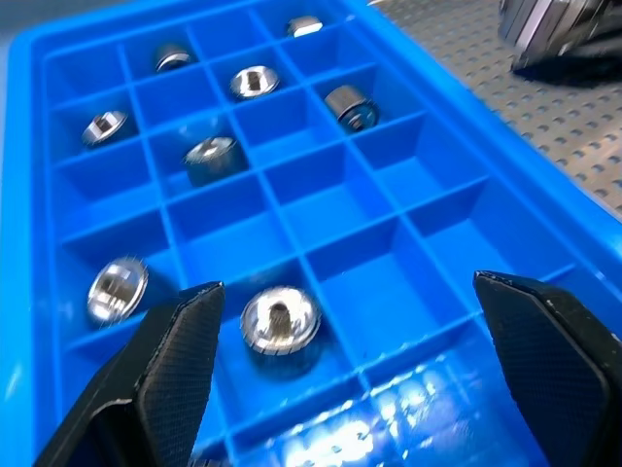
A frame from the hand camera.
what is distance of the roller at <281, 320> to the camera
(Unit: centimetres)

approx. 15.9 centimetres

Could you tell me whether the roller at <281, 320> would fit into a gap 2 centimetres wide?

no

